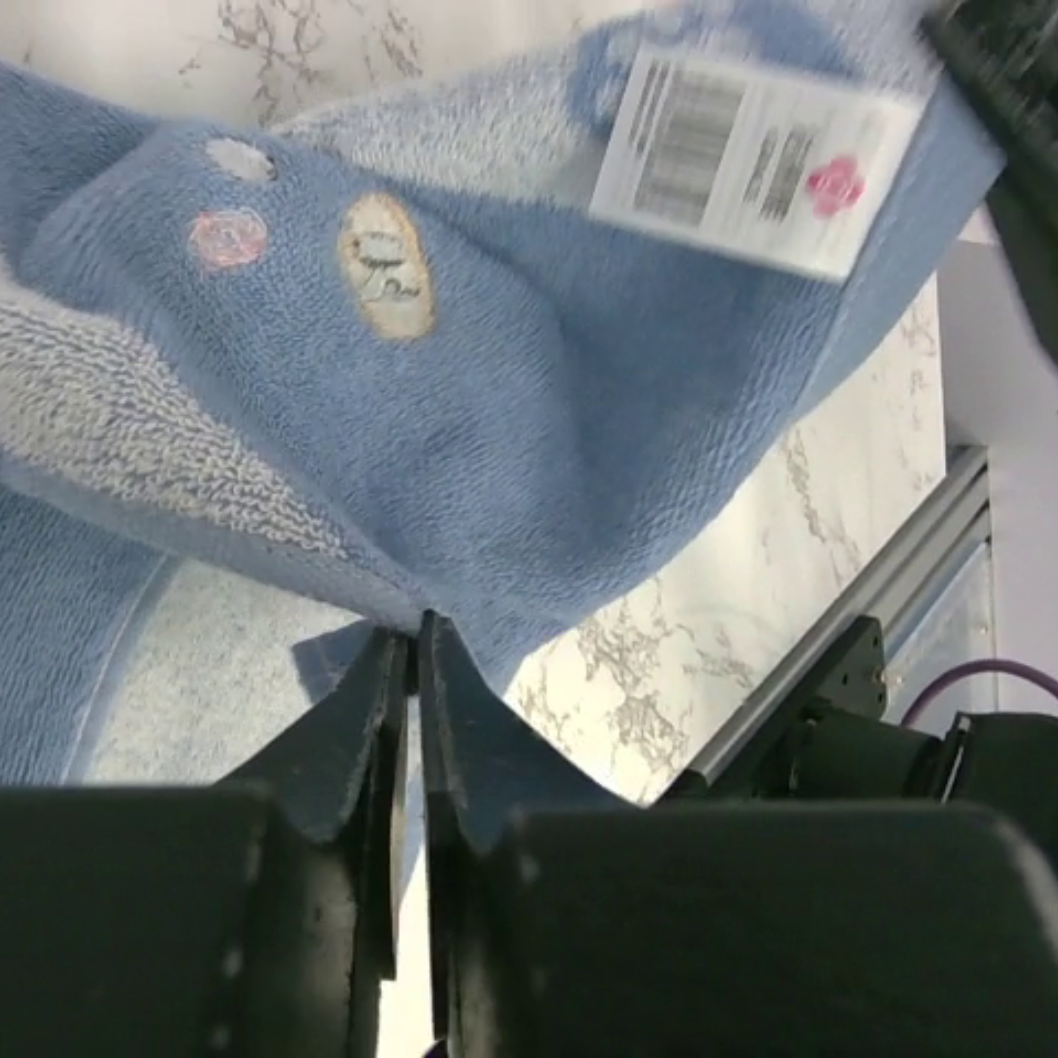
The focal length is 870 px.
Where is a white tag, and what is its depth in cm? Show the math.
Pixel: (739, 159)
Opposite edges: (616, 125), (884, 194)
Apparent size = √((884 - 616)² + (194 - 125)²) = 277 px
True size ≈ 4.9 cm
Depth = focal length · true size / apparent size = 870 · 4.9 / 277 = 15.4 cm
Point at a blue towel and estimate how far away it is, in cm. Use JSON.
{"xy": [42, 342], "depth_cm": 13.7}
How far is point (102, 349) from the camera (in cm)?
13.9
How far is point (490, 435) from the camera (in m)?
0.187
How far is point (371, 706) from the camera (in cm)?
10.1
